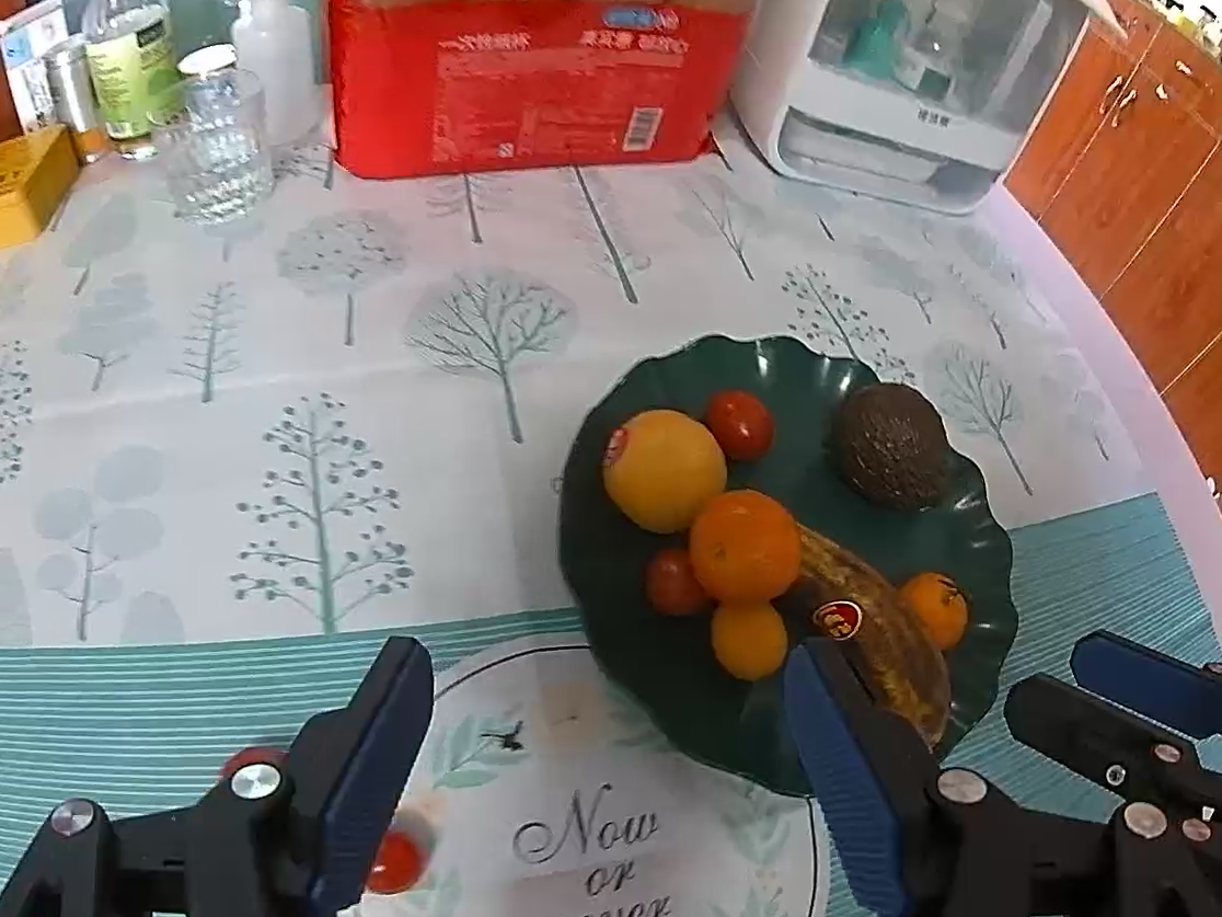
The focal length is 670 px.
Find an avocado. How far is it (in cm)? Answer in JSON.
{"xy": [887, 442], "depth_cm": 30.9}
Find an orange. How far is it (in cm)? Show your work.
Pixel: (741, 540)
Endpoints: (744, 490), (744, 602)
Span in the image = 602 - 490 = 112 px
True span ≈ 4.4 cm
Depth = focal length · true span / span in the image = 670 · 4.4 / 112 = 26.3 cm
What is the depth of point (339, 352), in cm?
34.5
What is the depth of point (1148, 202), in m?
1.310
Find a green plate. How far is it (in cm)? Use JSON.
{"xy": [728, 723], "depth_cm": 25.9}
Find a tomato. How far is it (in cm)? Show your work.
Pixel: (735, 416)
Endpoints: (720, 392), (761, 455)
Span in the image = √((761 - 720)² + (455 - 392)²) = 75 px
True span ≈ 3.8 cm
Depth = focal length · true span / span in the image = 670 · 3.8 / 75 = 33.9 cm
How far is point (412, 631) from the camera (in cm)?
27.6
